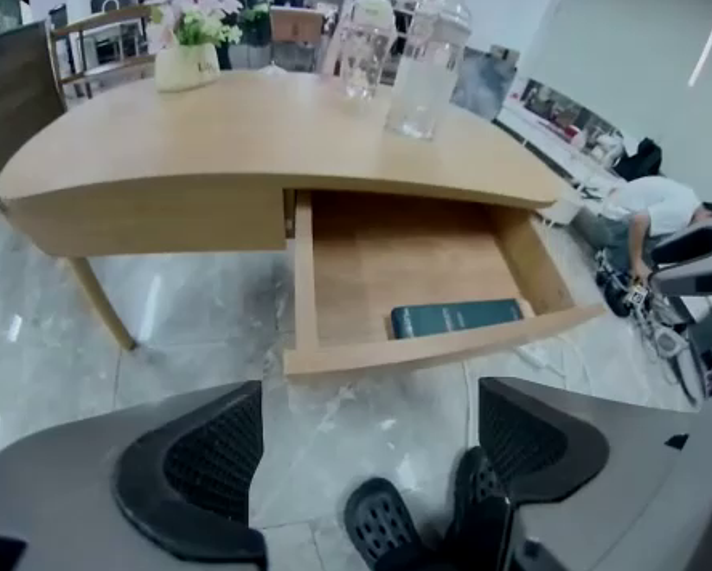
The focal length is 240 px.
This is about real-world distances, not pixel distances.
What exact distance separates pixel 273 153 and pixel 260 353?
1.517ft

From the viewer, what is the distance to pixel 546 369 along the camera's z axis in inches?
24.22

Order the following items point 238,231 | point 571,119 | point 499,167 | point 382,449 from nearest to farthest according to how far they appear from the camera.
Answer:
point 238,231 < point 499,167 < point 382,449 < point 571,119

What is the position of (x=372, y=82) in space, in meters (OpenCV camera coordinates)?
(0.027, -0.389, 0.376)

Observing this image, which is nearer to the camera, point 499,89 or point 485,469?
point 485,469

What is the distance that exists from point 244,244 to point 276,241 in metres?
0.041

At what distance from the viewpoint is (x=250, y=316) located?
1.943ft

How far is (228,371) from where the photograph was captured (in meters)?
0.509

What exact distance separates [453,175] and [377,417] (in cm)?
49.3

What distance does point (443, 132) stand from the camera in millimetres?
345

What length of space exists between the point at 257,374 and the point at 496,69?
3485mm

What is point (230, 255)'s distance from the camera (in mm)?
679

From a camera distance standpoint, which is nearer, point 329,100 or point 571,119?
point 329,100

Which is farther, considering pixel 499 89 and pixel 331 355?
pixel 499 89

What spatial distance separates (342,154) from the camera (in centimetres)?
22.9

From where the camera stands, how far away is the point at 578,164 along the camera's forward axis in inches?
64.37

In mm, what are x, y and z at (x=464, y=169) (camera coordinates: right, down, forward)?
(136, -146, 268)

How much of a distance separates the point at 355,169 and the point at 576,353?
3.181 ft

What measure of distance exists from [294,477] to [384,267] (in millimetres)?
446

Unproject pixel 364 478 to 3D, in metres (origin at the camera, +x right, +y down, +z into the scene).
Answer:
(0.012, 0.392, 0.427)

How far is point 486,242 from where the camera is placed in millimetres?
354

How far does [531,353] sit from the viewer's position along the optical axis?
63.1cm

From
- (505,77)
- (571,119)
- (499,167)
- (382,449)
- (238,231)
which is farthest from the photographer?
(505,77)
